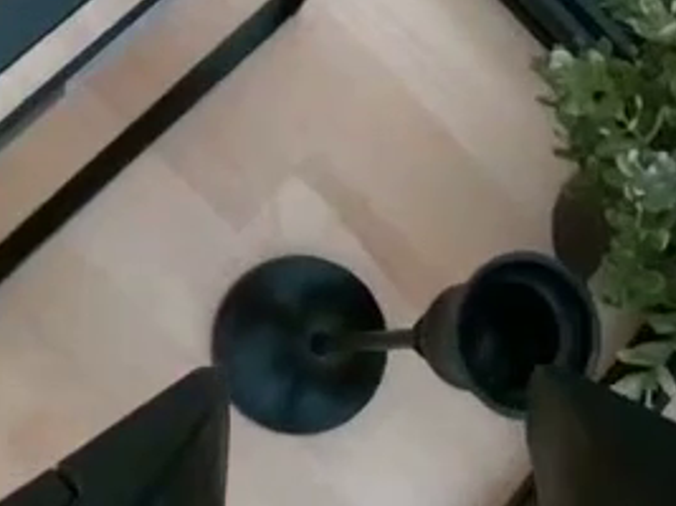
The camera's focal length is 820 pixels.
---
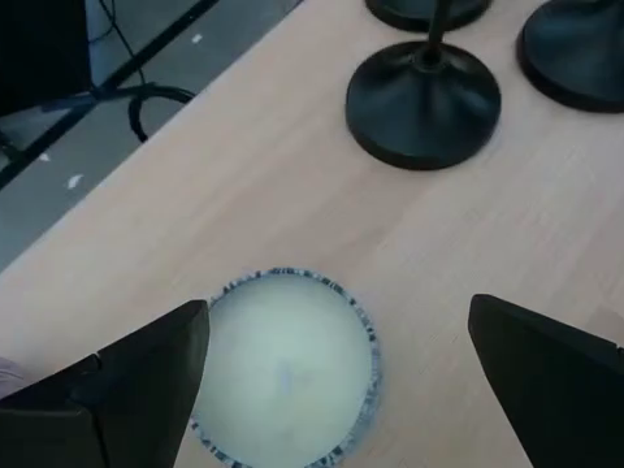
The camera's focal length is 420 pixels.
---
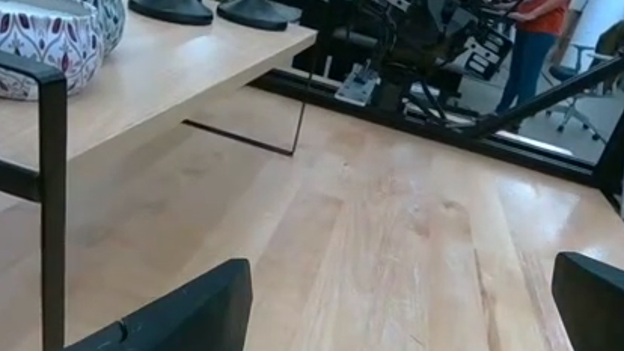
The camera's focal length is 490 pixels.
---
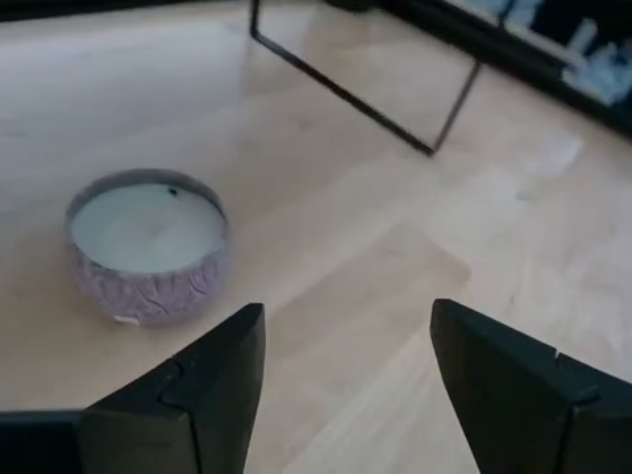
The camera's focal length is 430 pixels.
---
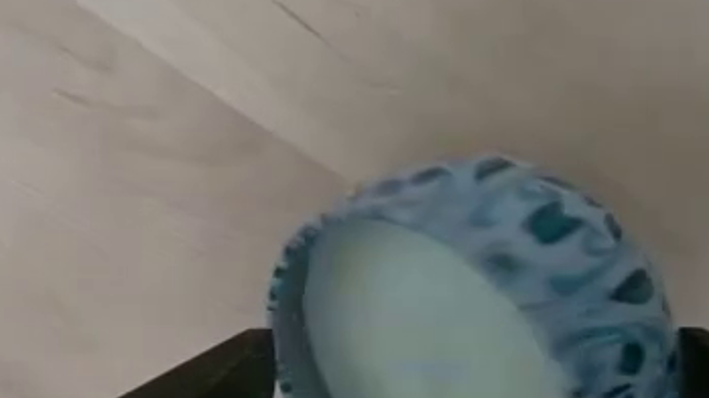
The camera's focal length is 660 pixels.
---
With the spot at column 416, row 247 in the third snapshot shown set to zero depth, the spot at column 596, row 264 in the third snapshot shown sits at -36.2 centimeters.
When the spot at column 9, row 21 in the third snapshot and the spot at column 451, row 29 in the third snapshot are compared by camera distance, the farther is the spot at column 451, row 29 in the third snapshot.
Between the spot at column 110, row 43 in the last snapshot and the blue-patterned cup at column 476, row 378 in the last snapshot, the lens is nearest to the blue-patterned cup at column 476, row 378 in the last snapshot.
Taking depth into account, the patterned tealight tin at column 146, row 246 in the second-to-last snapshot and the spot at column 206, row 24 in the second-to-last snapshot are 28.6 centimeters apart.
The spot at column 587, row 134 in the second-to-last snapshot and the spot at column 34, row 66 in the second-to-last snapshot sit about 43.5 centimeters from each other.
